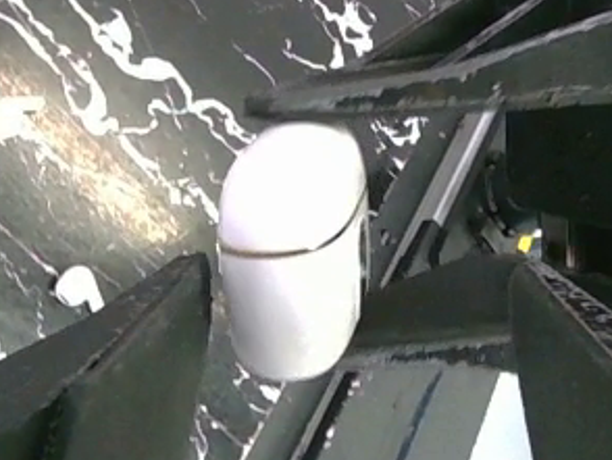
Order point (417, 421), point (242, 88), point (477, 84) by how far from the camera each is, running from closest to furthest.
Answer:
point (477, 84) → point (242, 88) → point (417, 421)

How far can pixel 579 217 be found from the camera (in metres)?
0.195

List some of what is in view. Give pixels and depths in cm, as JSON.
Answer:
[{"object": "charging case", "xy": [292, 246], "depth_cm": 13.6}]

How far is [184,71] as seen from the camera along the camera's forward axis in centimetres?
45.8

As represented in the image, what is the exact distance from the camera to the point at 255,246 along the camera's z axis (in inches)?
5.37

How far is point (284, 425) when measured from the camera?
474mm

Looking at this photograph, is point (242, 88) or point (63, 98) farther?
point (242, 88)

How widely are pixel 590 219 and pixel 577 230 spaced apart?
0.48 inches

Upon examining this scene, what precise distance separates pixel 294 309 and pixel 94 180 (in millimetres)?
295

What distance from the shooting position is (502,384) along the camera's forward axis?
1.982 ft

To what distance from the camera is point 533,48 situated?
0.144 metres

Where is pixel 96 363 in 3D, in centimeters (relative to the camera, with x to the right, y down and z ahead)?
(-2.4, 1.5, 9.6)

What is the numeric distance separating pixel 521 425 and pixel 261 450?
0.243m

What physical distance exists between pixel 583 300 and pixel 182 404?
0.206 feet

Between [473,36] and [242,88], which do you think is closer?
[473,36]

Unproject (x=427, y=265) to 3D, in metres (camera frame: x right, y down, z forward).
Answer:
(0.084, 0.024, 0.557)

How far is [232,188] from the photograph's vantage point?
0.464 ft

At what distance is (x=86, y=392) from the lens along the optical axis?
0.087 m
